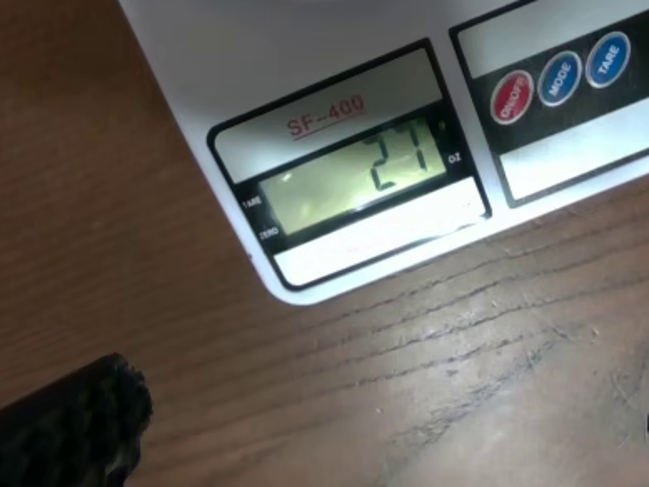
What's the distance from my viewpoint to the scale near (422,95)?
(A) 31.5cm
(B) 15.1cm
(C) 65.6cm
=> (B) 15.1cm
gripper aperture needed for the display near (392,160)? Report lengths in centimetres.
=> 1.8cm
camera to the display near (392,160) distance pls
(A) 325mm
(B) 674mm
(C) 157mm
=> (C) 157mm
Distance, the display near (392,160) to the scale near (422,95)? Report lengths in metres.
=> 0.020m
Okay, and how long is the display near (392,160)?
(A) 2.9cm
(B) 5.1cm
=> (B) 5.1cm
